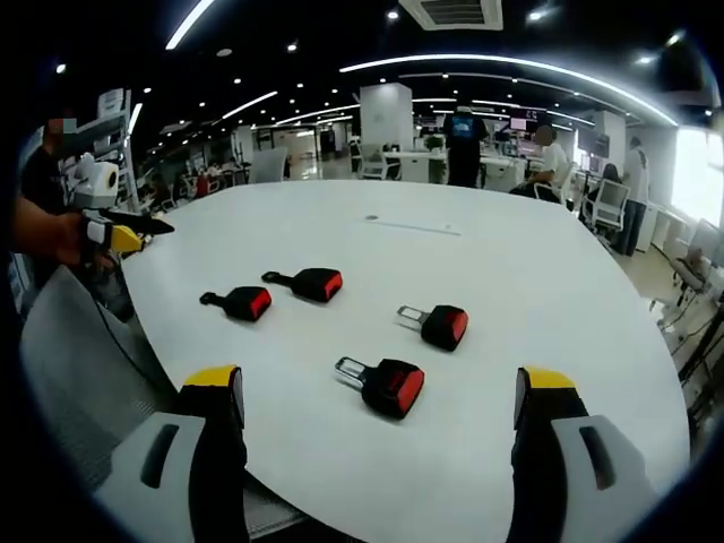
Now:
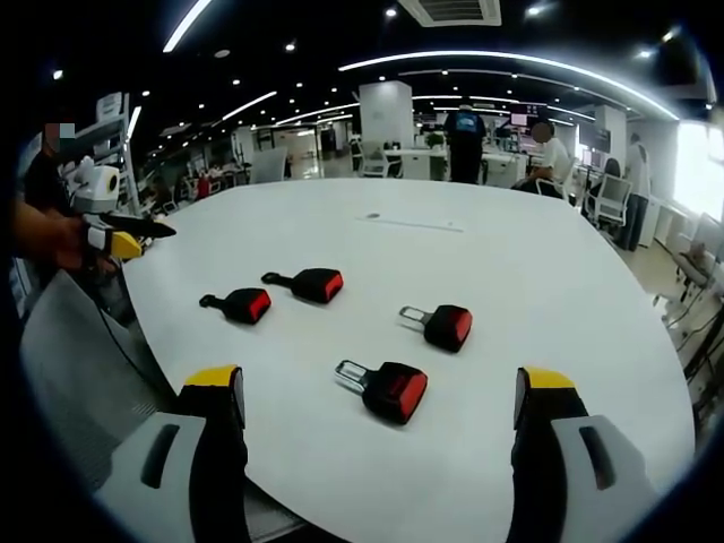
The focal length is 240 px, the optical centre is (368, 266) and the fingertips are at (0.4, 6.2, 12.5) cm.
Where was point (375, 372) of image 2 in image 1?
[373, 369]
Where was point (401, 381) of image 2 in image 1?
[399, 377]
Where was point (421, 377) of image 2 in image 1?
[418, 373]
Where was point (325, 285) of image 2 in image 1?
[324, 284]
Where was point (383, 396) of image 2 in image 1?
[381, 392]
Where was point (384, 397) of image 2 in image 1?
[382, 393]
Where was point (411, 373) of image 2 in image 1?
[408, 370]
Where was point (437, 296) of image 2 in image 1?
[434, 297]
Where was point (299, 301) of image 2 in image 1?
[299, 300]
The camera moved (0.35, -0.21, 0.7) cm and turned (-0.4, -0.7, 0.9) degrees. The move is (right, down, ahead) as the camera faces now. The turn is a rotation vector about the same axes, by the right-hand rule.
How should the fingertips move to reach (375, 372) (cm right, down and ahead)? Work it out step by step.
Same point in image 1: (373, 369)
Lens distortion: small
Without the rotation = (373, 369) rotated by (0.4, 0.7, -0.9) degrees = (378, 367)
Shift in y = 367 - 372 = -5 px, too small to triangulate
Estimated depth ~ 20.8 cm
Right of the camera ~ 0.6 cm
Down from the camera ~ 9.9 cm
From the fingertips = (right, down, depth) - fingertips = (0.6, 9.9, 20.8) - (0.4, 6.2, 12.5) = (0.2, 3.7, 8.3) cm
Between the fingers? no
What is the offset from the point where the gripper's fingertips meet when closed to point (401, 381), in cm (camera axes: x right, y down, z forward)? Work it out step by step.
Same point in image 1: (399, 377)
Lens distortion: small
Without the rotation = (399, 377) rotated by (0.4, 0.7, -0.9) degrees = (404, 375)
Shift in y = 375 - 381 = -6 px, too small to triangulate
Estimated depth ~ 18.9 cm
Right of the camera ~ 2.8 cm
Down from the camera ~ 10.0 cm
From the fingertips = (right, down, depth) - fingertips = (2.8, 10.0, 18.9) - (0.4, 6.2, 12.5) = (2.4, 3.8, 6.4) cm
Between the fingers? no
